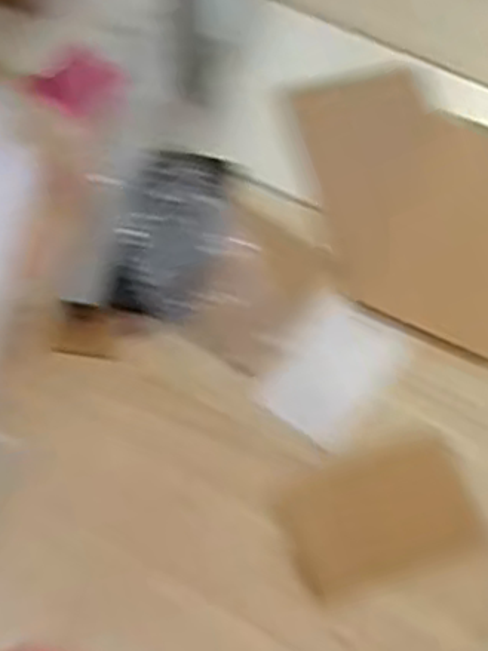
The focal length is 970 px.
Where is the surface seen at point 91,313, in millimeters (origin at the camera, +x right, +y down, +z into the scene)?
(-127, -10, 805)

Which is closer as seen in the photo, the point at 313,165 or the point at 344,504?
the point at 344,504

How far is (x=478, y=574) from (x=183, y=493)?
0.233 metres

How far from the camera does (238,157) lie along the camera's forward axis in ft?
2.878

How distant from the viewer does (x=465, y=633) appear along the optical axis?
2.323ft

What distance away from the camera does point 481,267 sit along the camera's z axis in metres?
0.829

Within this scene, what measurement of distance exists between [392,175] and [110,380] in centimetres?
31.0

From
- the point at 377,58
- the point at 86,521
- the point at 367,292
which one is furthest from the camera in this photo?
the point at 377,58

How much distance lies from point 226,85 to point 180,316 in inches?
9.57

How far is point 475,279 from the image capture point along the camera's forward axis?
82.6 centimetres

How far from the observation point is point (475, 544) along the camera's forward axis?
0.735 metres

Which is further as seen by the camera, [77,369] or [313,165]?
[313,165]

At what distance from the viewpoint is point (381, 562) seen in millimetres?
733

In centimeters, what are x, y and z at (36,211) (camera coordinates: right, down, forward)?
(-17.6, -9.6, 81.6)

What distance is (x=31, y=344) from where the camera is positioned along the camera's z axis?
0.786 metres

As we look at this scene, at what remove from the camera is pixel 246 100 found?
907 millimetres

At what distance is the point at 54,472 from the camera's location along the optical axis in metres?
0.758

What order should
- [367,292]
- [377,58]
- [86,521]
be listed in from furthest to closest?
[377,58] > [367,292] > [86,521]

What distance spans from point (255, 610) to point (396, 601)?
10.6 centimetres

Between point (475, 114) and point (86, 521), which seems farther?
point (475, 114)

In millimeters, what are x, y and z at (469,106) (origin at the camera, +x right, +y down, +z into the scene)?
(208, -203, 893)

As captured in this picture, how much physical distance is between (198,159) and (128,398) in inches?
9.23

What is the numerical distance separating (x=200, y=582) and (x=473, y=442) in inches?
9.50
